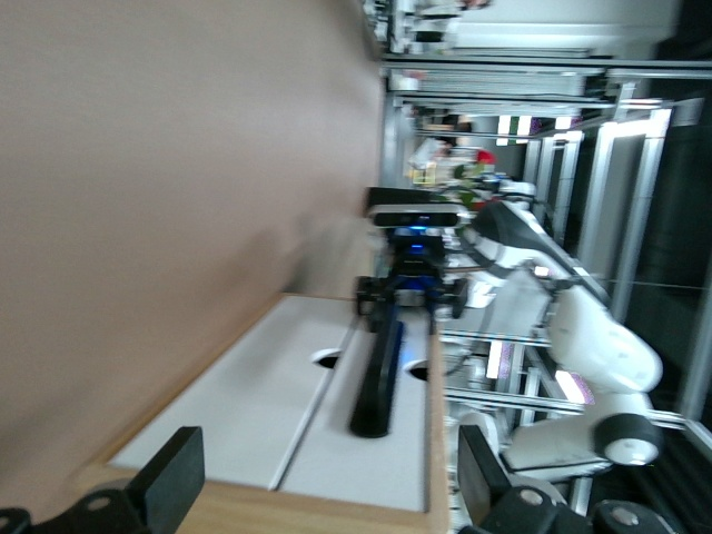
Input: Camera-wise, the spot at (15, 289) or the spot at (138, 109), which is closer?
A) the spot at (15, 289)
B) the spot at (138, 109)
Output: A) the spot at (15, 289)
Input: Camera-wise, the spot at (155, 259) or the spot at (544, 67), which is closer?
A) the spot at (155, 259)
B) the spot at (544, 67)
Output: A) the spot at (155, 259)
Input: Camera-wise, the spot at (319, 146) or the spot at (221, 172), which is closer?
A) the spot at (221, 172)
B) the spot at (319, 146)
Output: A) the spot at (221, 172)
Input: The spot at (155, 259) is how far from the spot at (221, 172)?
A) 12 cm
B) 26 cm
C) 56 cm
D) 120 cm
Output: A) 12 cm
